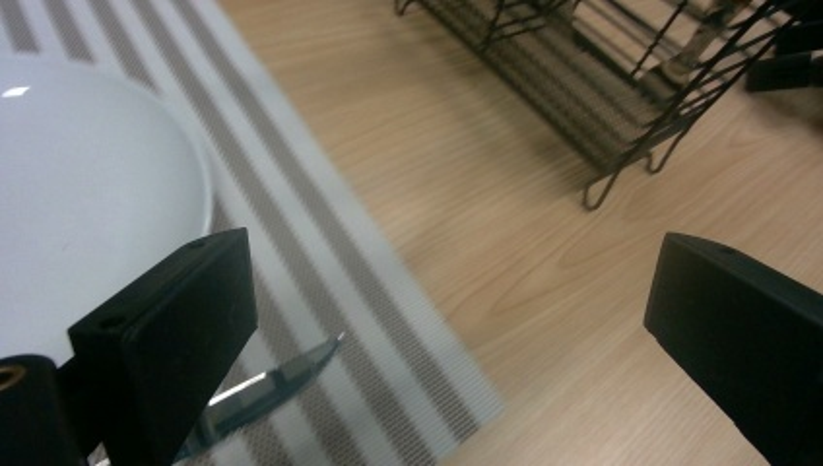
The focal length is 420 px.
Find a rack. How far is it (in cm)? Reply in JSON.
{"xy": [633, 43], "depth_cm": 35.1}
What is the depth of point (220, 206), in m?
0.204
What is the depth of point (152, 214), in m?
0.188
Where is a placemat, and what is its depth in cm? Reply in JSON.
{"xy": [400, 399], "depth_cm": 17.2}
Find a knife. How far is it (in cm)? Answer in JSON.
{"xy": [253, 399], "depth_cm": 16.1}
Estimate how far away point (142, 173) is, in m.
0.197
